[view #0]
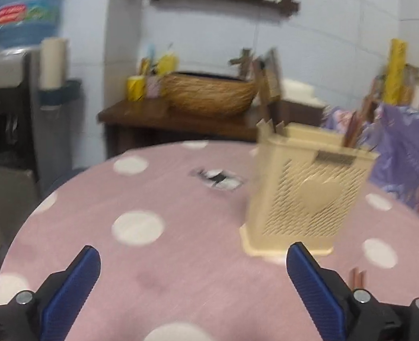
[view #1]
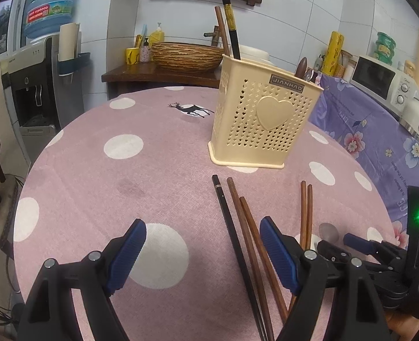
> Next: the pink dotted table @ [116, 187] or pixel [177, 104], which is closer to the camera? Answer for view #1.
pink dotted table @ [116, 187]
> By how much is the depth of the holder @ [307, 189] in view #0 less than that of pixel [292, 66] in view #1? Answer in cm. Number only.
80.3
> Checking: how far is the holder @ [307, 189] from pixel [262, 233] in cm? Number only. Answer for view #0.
7.5
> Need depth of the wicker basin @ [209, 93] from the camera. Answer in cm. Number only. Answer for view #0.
81.3
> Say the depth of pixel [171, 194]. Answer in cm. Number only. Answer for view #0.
40.4
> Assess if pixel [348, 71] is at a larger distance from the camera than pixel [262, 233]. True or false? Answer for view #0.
true
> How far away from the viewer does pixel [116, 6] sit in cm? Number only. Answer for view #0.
76.7
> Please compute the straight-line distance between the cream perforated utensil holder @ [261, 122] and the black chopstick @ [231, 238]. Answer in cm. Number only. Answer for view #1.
15.2
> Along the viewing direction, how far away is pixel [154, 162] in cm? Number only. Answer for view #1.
24.8
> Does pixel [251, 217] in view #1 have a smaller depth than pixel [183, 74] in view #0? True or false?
true
